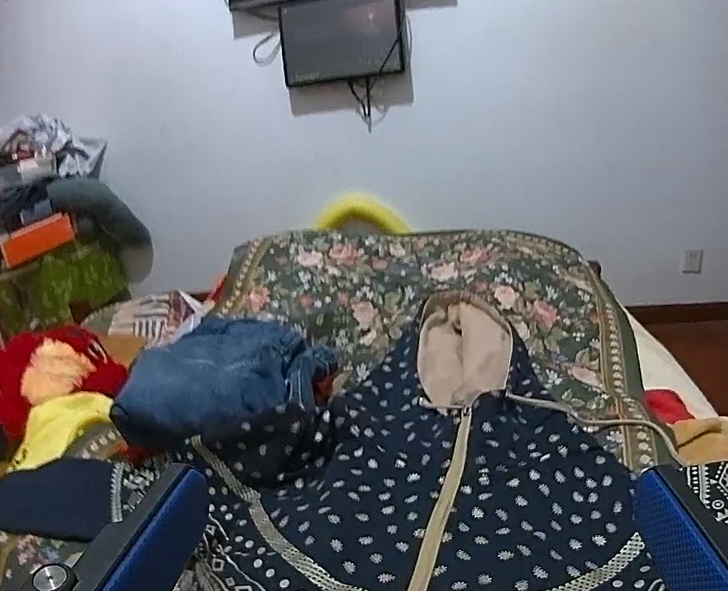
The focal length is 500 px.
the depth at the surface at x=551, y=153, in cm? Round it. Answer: roughly 157 cm
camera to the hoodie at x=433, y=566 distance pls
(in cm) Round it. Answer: roughly 33 cm
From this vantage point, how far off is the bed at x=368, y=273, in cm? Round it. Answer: roughly 95 cm
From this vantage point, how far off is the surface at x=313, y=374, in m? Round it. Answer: roughly 0.58 m
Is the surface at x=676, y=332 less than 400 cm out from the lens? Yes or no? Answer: yes
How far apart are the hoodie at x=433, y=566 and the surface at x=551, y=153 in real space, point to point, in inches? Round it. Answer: roughly 60 in
